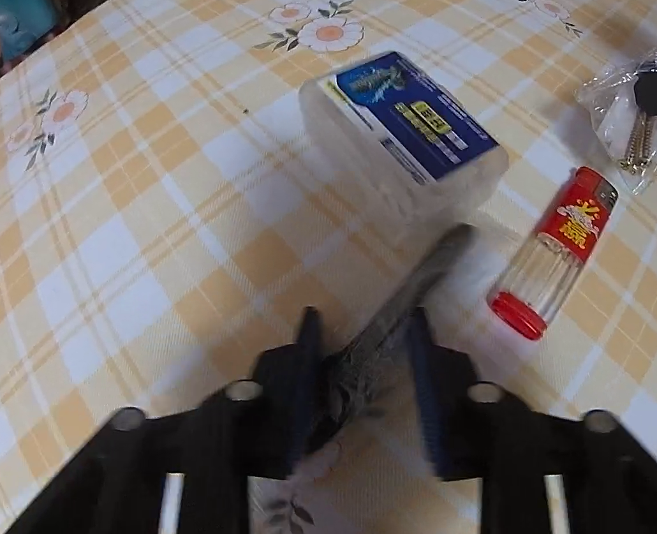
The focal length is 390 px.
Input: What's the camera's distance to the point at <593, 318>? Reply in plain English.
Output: Roughly 12.7 centimetres from the viewpoint.
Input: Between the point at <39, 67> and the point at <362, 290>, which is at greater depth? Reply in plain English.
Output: That's the point at <39, 67>.
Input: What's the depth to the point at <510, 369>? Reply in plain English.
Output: Somewhere near 12.4 centimetres.
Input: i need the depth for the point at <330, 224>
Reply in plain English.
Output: 15.0 centimetres.
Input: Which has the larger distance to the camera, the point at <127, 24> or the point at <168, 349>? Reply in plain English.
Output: My answer is the point at <127, 24>.
